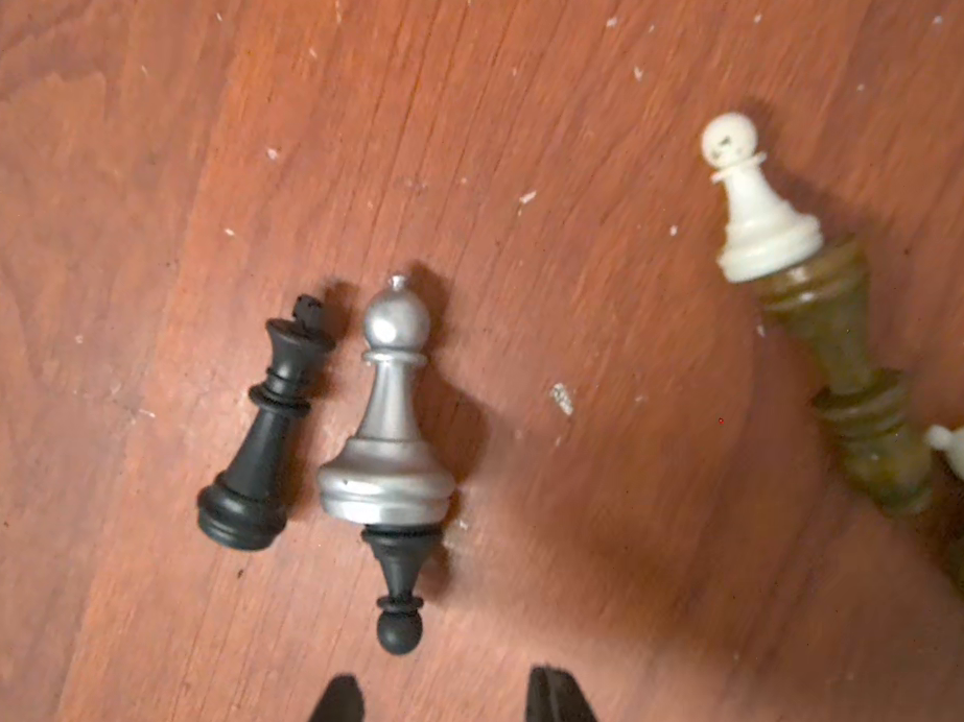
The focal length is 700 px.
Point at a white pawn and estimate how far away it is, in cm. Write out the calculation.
Location: (772, 236)
Edge pixels: (719, 117), (779, 269)
Size in pixels = √((779 − 719)² + (269 − 117)²) = 163 px
True size ≈ 2.4 cm
Distance = focal length × true size ÷ size in pixels = 700 × 2.4 ÷ 163 = 10.3 cm
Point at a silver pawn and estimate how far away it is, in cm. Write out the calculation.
Location: (389, 488)
Edge pixels: (342, 451), (453, 476)
Size in pixels = √((453 − 342)² + (476 − 451)²) = 114 px
True size ≈ 2.1 cm
Distance = focal length × true size ÷ size in pixels = 700 × 2.1 ÷ 114 = 12.9 cm
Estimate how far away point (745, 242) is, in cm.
11.1
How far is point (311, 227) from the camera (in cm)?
14.2
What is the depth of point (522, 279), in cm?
13.1
